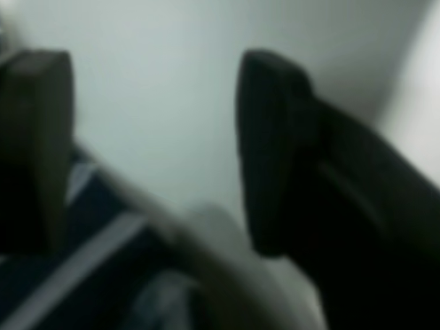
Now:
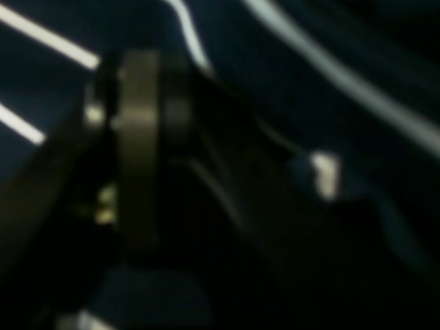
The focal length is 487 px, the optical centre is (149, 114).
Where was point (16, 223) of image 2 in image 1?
on the gripper
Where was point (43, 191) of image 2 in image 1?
on the gripper
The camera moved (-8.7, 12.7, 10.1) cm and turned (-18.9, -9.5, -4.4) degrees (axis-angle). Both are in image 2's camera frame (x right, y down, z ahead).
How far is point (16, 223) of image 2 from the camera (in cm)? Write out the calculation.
Same point in image 1: it moves with the camera, so can't triangulate
Depth by eye ≈ 6.8 cm
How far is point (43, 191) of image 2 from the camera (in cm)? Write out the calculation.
Same point in image 1: it moves with the camera, so can't triangulate
Depth by eye ≈ 7.5 cm
